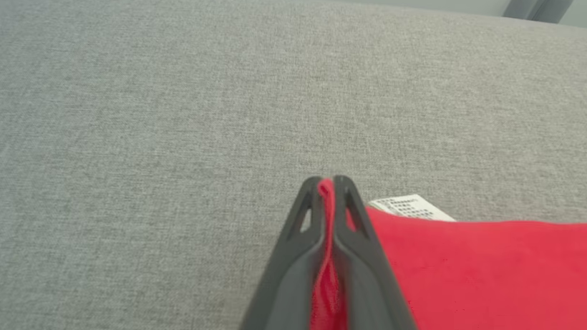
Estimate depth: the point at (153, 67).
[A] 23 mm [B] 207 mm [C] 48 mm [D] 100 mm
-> [B] 207 mm
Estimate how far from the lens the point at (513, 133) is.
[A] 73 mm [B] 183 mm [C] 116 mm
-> [B] 183 mm
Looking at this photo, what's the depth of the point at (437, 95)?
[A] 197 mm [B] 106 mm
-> [A] 197 mm
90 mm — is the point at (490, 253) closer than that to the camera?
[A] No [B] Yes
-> [A] No
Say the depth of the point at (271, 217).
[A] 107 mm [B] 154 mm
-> [B] 154 mm
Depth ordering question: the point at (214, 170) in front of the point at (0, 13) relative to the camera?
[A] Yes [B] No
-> [A] Yes
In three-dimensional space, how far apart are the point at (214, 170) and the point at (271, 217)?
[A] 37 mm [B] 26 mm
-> [A] 37 mm
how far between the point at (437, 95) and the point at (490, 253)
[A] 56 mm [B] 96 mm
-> [B] 96 mm
